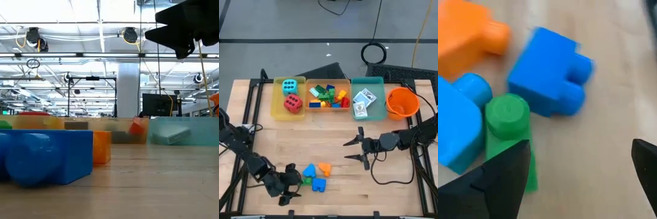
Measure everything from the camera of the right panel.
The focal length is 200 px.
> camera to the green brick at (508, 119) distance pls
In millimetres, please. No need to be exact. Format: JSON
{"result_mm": 108}
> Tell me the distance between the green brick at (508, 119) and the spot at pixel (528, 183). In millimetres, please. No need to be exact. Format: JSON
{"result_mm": 44}
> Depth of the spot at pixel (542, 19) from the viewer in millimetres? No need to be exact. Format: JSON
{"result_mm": 194}
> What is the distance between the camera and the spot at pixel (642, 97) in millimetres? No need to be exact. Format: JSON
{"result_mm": 178}
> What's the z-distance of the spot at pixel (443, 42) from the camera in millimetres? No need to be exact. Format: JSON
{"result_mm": 136}
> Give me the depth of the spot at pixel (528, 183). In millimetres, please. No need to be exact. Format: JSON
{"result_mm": 123}
